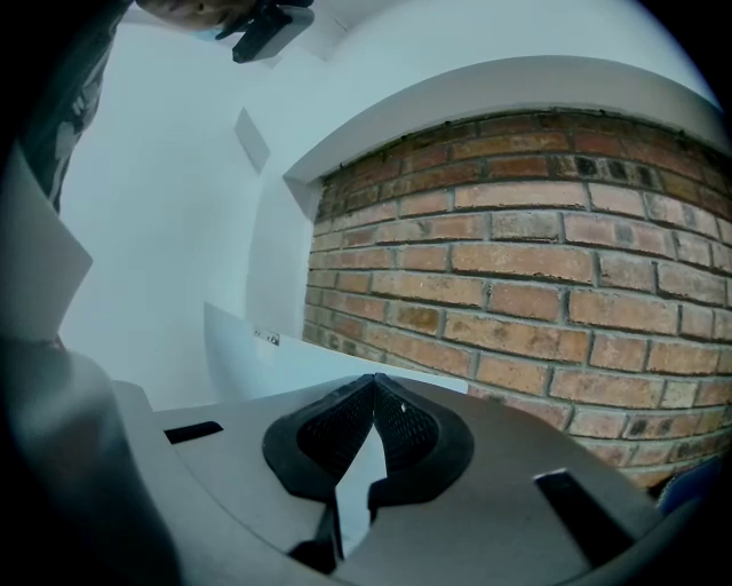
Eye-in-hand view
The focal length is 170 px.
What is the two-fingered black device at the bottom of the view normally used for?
It is used for grasping and holding objects.
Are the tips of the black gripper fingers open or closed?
Closed
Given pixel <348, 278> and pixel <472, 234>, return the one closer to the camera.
pixel <472, 234>
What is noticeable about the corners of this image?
They are dark, as the wide-angle lens leaves them black.
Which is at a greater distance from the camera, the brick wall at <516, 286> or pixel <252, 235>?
pixel <252, 235>
